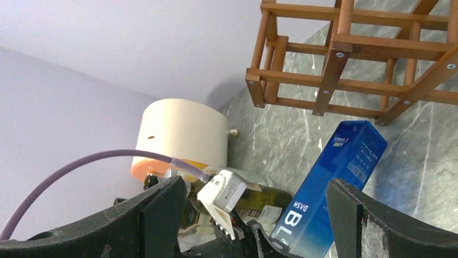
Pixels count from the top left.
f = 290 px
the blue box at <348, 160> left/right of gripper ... Right
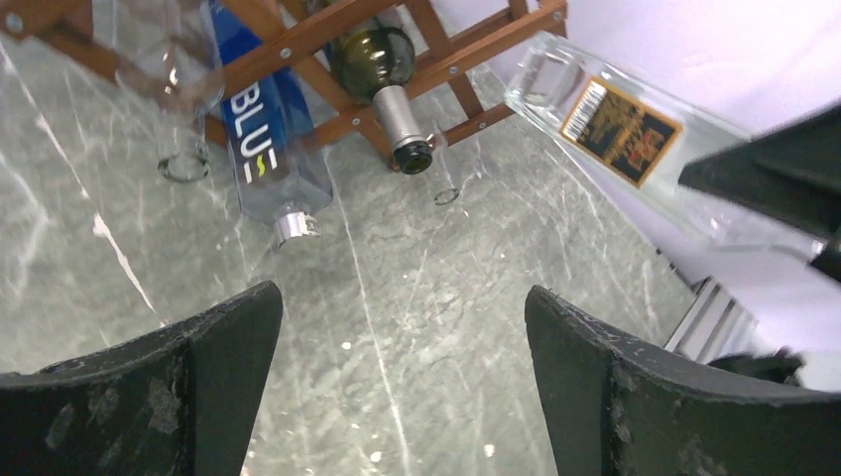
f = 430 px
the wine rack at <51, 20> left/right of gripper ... Left
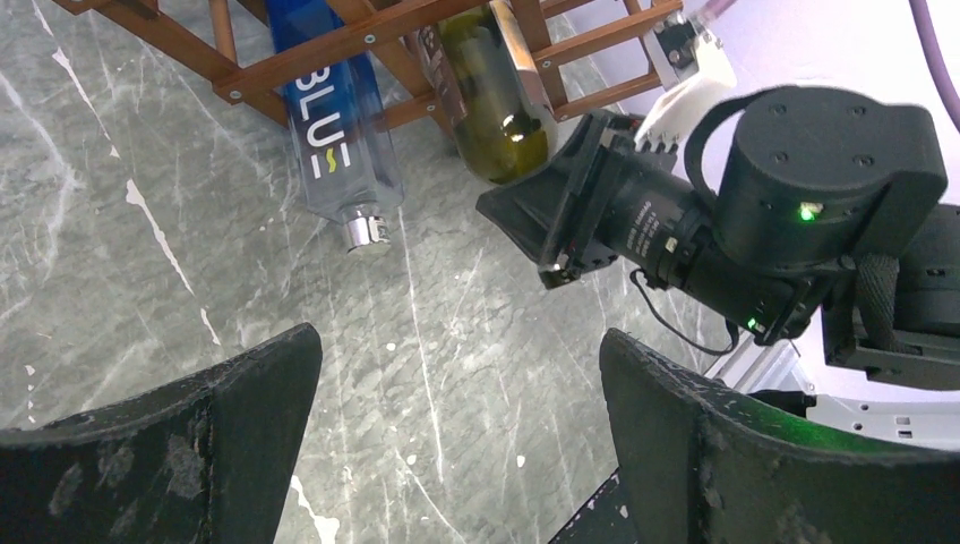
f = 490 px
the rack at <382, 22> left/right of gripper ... Left
